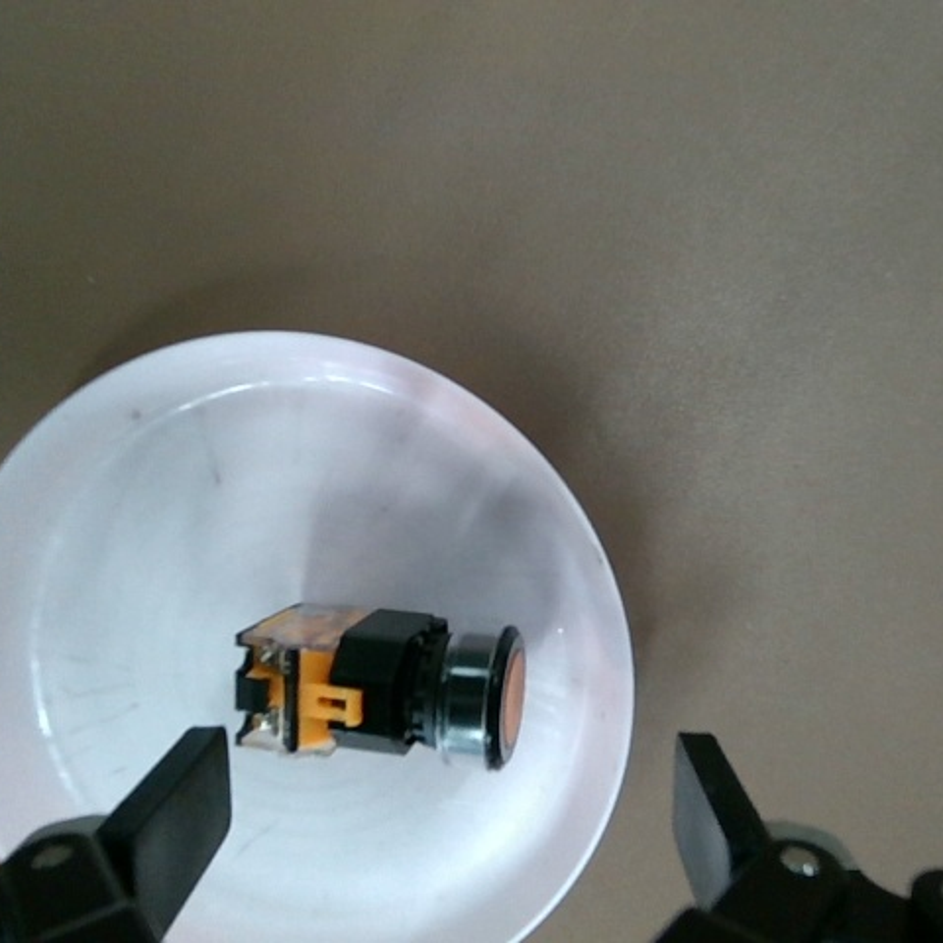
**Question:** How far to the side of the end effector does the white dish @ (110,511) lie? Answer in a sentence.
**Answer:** The sideways correction needed to align the end effector with the white dish @ (110,511) is 4.0 in to the left.

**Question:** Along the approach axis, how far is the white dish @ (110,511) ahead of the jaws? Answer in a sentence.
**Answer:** To be level with the white dish @ (110,511), the gripper must still advance 2.3 in.

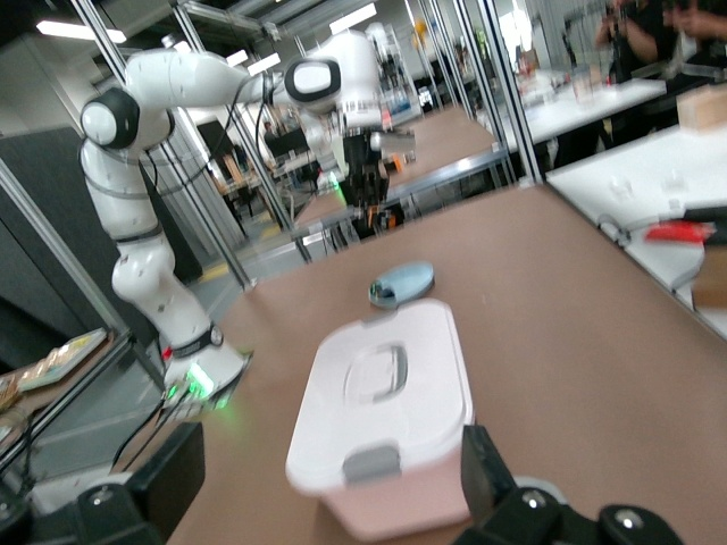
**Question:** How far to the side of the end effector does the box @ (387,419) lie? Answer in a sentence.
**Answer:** The sideways correction needed to align the end effector with the box @ (387,419) is 1.6 in to the right.

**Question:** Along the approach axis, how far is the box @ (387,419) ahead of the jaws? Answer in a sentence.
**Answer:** To be level with the box @ (387,419), the gripper must still advance 13.9 in.

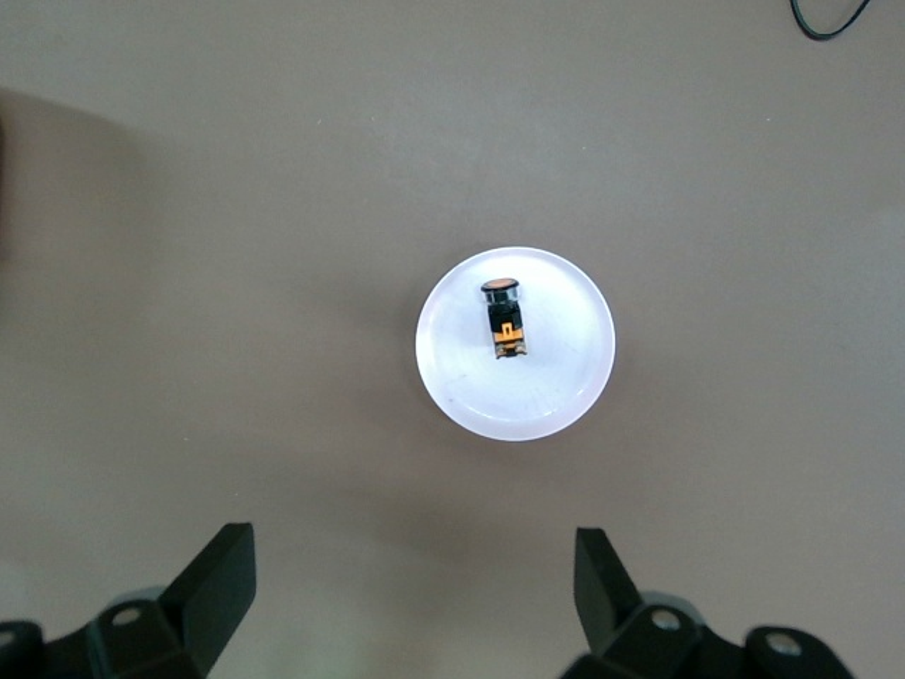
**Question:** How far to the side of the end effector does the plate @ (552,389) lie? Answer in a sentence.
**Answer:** The sideways correction needed to align the end effector with the plate @ (552,389) is 4.2 in to the right.

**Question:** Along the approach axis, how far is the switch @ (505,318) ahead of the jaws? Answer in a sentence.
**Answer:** To be level with the switch @ (505,318), the gripper must still advance 13.0 in.

